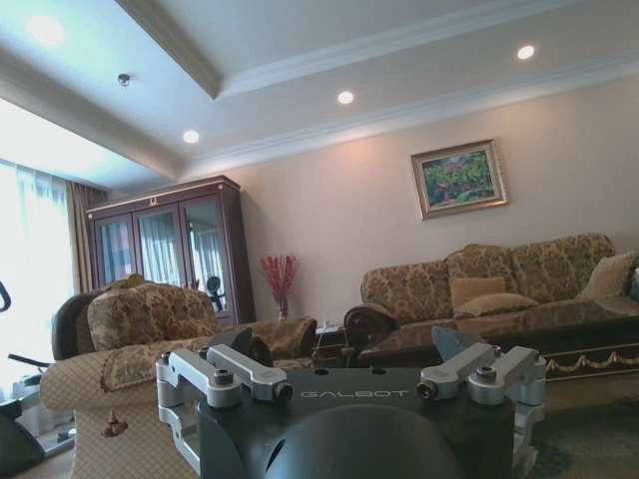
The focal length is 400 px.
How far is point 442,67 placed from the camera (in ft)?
10.780

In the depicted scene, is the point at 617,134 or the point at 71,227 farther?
the point at 71,227

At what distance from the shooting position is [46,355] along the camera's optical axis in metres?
3.338

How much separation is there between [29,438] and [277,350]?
1671 mm

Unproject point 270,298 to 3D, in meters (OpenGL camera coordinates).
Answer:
(-0.511, -0.534, -3.928)

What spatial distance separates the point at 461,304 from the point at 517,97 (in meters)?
2.085

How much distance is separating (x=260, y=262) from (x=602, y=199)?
3199 mm

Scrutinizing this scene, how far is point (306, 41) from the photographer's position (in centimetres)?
286.8

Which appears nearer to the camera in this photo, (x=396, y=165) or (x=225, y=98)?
(x=225, y=98)

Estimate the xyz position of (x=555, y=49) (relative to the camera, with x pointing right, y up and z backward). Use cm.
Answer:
(196.1, 164.3, -326.7)

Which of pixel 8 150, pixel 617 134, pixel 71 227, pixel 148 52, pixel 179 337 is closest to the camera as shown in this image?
pixel 179 337

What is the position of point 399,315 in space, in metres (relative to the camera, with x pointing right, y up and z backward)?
(0.660, -0.595, -3.317)

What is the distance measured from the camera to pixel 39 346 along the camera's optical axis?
11.136 feet

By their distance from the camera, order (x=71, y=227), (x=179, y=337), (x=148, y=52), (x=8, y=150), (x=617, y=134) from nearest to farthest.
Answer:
1. (x=179, y=337)
2. (x=148, y=52)
3. (x=8, y=150)
4. (x=617, y=134)
5. (x=71, y=227)

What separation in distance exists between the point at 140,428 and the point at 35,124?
2.367m

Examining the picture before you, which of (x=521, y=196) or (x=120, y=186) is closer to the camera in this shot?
(x=521, y=196)

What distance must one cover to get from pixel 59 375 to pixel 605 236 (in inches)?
147.61

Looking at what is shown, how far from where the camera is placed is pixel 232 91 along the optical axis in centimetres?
315.2

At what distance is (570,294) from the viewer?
9.980ft

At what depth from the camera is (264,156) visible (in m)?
4.141

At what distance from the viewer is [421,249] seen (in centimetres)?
369.5

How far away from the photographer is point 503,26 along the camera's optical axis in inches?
112.03

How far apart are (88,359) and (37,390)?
1.441 m
